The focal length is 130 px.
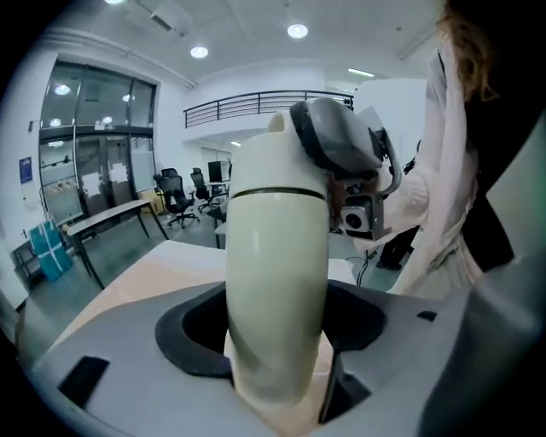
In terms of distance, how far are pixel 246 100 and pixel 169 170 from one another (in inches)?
141.14

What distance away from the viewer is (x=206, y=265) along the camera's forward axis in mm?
355

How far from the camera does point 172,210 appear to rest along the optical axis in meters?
2.061

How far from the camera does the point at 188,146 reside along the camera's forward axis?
4.263m

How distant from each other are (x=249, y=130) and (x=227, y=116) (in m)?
1.034

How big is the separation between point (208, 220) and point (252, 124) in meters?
3.286

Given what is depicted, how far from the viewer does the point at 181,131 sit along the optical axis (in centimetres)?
378.3

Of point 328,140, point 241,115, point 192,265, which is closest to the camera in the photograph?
point 328,140

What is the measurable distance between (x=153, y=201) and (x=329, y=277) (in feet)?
14.495

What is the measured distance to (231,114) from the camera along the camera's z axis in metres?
3.598

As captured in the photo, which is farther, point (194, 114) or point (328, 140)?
point (194, 114)

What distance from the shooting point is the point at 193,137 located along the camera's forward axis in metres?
3.924

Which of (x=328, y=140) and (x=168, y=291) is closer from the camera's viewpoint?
(x=328, y=140)

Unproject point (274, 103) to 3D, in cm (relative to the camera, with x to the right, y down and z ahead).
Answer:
(1.2, -365.9, 333.2)

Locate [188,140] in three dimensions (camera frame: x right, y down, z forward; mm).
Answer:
(-3296, -3012, 4032)

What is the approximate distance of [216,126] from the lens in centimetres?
372.4

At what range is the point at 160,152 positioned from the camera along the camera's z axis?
318.1 centimetres
